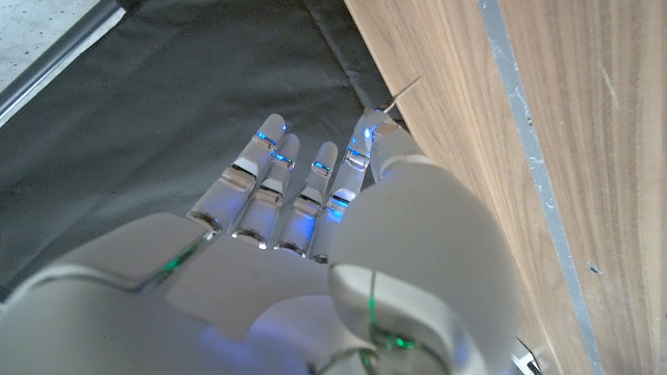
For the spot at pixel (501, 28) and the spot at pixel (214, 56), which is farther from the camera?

The spot at pixel (214, 56).

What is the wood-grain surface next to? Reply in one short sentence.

The wood-grain surface is next to a dark, fabric-like sheet.

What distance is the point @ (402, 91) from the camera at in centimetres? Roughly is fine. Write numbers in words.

Thirty-nine centimetres.

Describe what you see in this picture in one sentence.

My pale robotic hand, with small blue and green lights glowing on it, holds a thin, pointed object between the thumb and a finger, with a wood-grain surface and dark material behind it.

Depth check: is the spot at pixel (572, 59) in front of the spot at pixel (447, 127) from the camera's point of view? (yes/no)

Yes.

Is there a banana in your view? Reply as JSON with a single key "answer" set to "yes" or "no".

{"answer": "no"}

